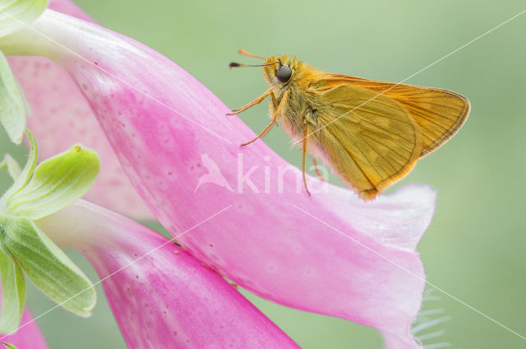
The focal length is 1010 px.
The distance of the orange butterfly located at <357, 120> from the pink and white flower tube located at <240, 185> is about 2.1 centimeters.
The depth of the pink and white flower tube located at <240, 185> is 8.2 centimeters.
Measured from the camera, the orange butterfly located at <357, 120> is 9.9 centimeters away.
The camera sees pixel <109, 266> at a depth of 8.5 centimeters.
